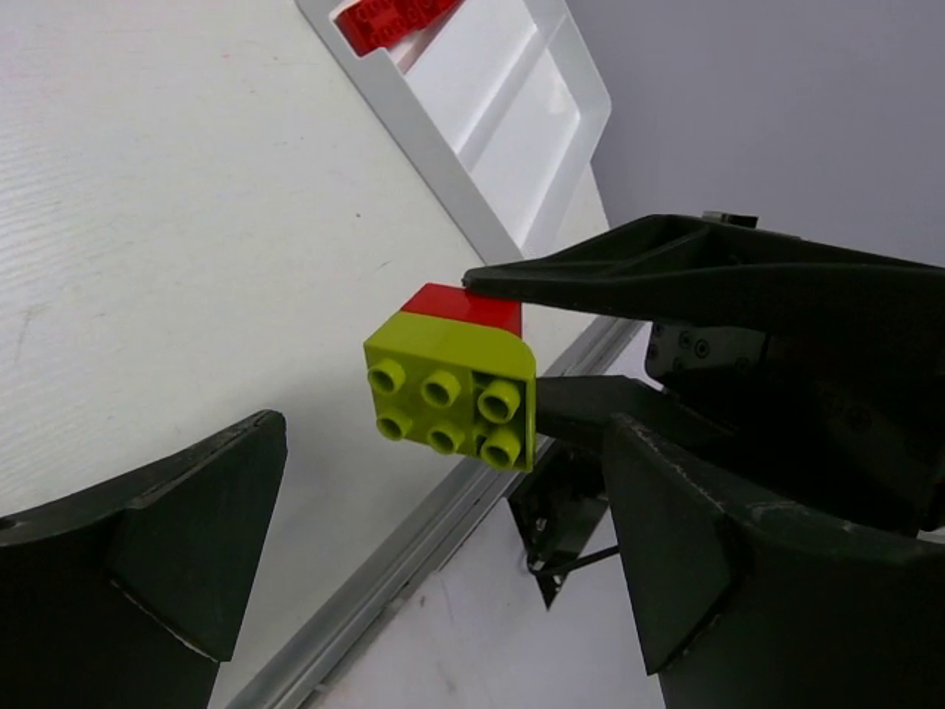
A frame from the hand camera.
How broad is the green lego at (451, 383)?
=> Just about 4.4 centimetres.
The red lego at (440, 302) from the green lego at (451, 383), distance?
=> About 3.3 centimetres.
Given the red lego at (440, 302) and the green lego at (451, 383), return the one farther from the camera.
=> It's the red lego.
